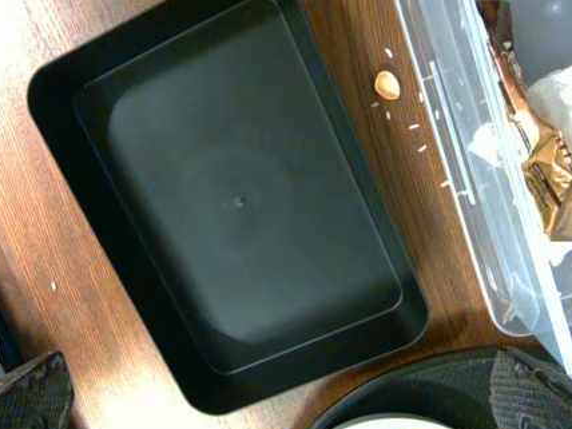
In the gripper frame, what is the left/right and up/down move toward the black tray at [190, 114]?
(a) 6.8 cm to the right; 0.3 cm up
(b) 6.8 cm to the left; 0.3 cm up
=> b
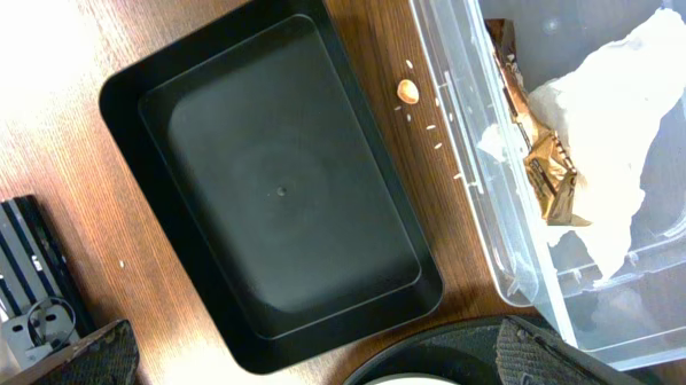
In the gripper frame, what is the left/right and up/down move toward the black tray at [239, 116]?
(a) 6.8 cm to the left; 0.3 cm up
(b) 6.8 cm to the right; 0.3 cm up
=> a
